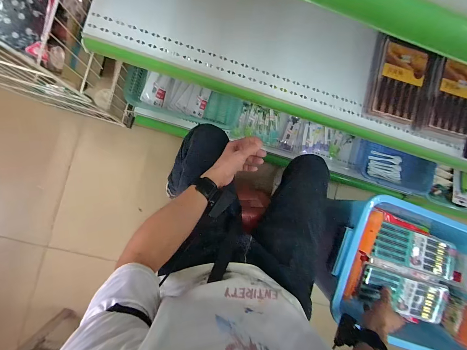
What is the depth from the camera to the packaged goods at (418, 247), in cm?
67.4
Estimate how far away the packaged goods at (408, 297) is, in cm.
65.5
